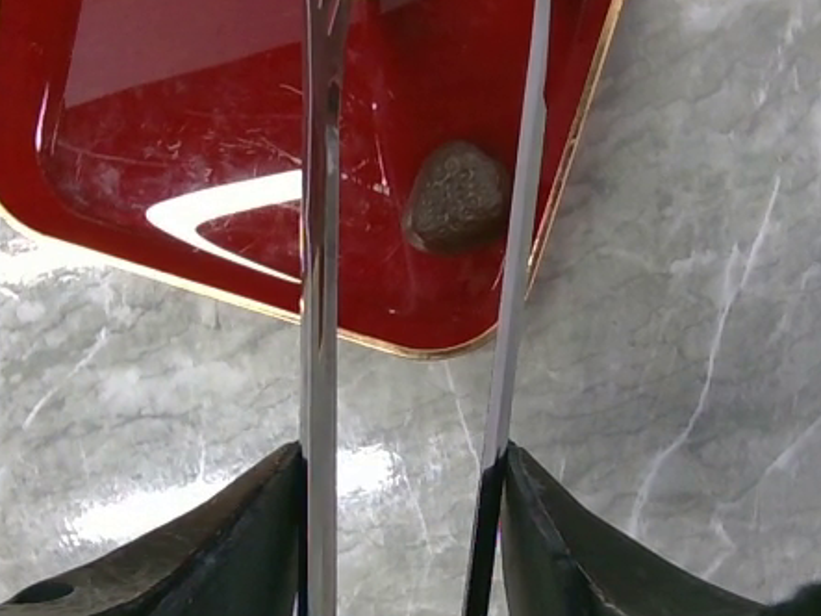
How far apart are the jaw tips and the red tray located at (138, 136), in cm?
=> The red tray located at (138, 136) is located 14.4 cm from the end effector's fingertips.
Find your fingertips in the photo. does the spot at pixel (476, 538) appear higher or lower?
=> The spot at pixel (476, 538) is lower in the photo.
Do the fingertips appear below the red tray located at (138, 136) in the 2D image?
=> Yes.
